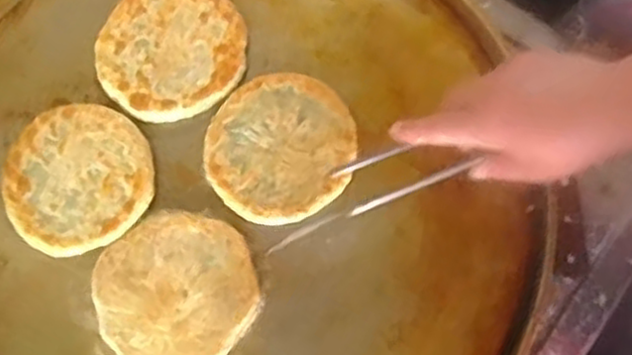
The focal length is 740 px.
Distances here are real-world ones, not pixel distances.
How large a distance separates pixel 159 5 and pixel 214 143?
0.131 metres

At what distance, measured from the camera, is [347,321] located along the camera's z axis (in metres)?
0.578

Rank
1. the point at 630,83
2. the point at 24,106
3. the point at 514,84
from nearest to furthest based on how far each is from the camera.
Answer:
the point at 630,83, the point at 514,84, the point at 24,106

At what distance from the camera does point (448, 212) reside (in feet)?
1.947

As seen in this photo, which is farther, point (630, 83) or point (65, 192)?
point (65, 192)

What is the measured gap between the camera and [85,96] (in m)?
0.636

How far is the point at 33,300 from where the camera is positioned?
0.594 meters

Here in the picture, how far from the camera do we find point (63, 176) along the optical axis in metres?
0.603

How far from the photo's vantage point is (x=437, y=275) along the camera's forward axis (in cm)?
58.4

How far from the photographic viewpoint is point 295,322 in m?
0.578

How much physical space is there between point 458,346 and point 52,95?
39.8 centimetres

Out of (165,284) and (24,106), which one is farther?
(24,106)

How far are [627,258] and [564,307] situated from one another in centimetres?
7.0

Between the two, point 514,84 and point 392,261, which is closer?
point 514,84

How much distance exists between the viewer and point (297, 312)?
580mm

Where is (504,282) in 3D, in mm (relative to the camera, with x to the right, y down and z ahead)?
(149, 82, 583)

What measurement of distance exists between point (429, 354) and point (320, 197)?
0.486ft

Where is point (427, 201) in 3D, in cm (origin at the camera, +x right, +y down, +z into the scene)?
(9.0, 1.9, 59.4)

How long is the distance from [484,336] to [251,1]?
345mm

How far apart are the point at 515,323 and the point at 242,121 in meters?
0.272

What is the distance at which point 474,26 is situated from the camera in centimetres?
62.1

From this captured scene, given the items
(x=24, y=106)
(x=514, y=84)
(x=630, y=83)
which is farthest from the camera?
(x=24, y=106)

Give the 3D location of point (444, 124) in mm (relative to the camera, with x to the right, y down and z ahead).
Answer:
(89, -37, 514)
